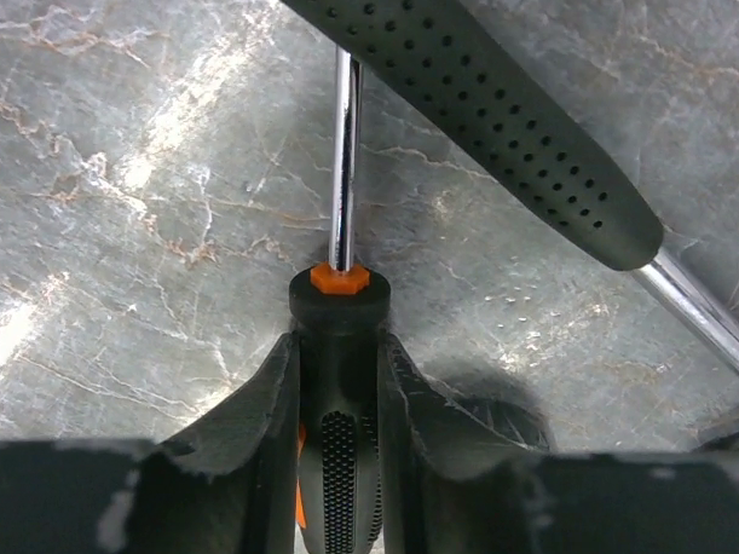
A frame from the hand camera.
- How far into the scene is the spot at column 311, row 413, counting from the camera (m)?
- Its depth is about 0.129 meters.
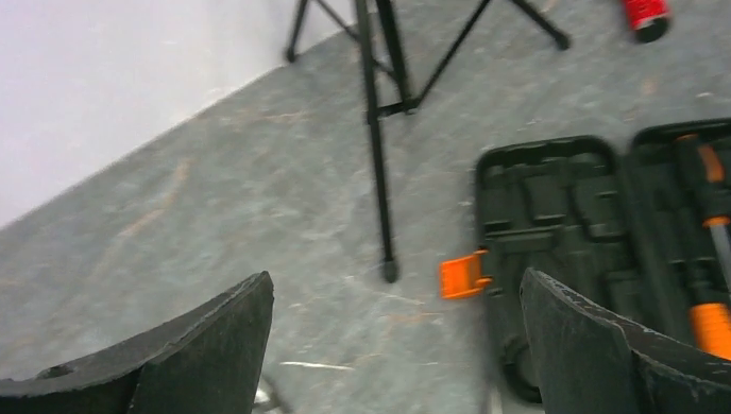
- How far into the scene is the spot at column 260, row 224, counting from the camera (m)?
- Its depth is about 0.527 meters.
